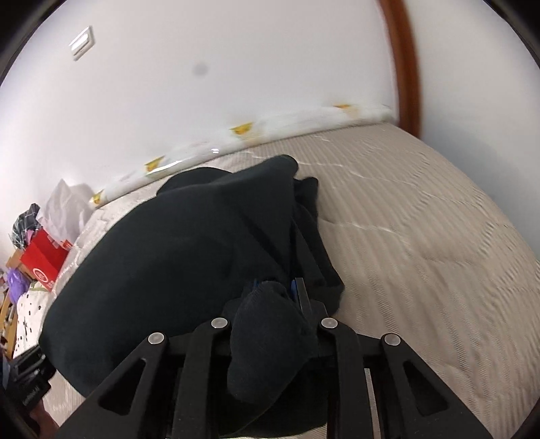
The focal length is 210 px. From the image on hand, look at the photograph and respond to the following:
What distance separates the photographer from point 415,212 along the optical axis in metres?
0.215

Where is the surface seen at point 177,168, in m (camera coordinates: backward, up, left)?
(-0.467, 0.154, 0.244)

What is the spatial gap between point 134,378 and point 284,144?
45.6 cm

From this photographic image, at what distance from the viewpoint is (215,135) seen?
19.27 inches

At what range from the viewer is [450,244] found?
0.168 metres

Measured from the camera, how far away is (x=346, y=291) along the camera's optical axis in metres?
0.171

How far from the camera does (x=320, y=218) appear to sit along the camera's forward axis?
9.55 inches

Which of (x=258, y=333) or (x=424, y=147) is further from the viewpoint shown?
(x=424, y=147)

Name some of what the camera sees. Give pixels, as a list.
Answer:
- red box (44, 263)

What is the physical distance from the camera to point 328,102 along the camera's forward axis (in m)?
0.453

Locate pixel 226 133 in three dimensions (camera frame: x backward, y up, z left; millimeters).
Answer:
(-470, 239, 119)

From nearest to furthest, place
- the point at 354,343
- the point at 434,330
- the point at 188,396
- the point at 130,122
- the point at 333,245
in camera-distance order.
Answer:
the point at 188,396
the point at 354,343
the point at 434,330
the point at 333,245
the point at 130,122

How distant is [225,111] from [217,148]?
4.07 inches

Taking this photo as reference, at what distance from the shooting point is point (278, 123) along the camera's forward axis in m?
0.449

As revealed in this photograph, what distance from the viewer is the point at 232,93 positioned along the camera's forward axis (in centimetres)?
42.9

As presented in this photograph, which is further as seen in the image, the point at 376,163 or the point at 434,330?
the point at 376,163

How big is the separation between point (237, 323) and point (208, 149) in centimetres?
48.2

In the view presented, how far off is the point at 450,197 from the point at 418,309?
0.188 metres
